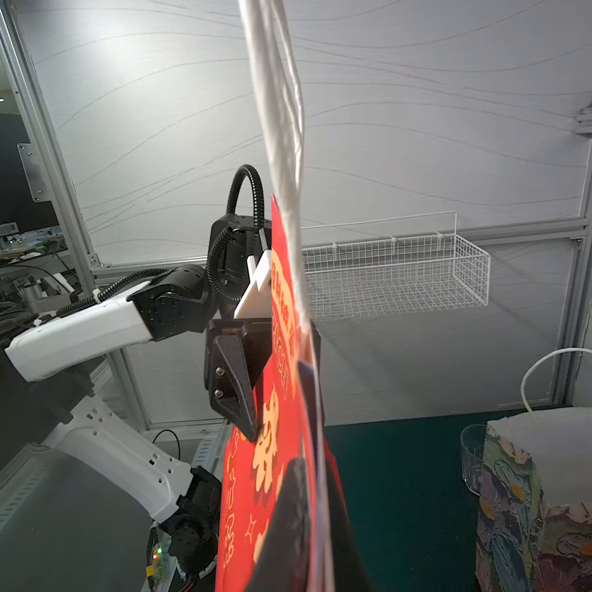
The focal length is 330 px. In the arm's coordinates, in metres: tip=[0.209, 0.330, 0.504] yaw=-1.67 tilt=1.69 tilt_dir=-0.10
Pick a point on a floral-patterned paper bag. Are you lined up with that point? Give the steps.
Floral-patterned paper bag: at (561, 523)
Where the gripper would land if lowered straight down: below the picture
Offset right in the picture ≈ 0.225 m
Offset up in the picture ≈ 0.154 m
Picture right, in the arm's axes = (cos(yaw), sin(yaw)) = (cos(-1.67), sin(-1.67)) = (-0.099, -0.995)
Picture up, in the arm's axes = (-sin(yaw), cos(yaw)) = (0.995, -0.099)
Move = offset right * picture right + offset up * picture up = 0.225 * (-0.099, -0.995) + 0.154 * (0.995, -0.099) = (0.131, -0.239) m
Target = tip + move = (0.209, 0.330) + (0.131, -0.239) = (0.340, 0.091) m
Length of the move = sqrt(0.131^2 + (-0.239)^2) = 0.273 m
Lined up (within 0.02 m)? 0.273 >= 0.02, so no
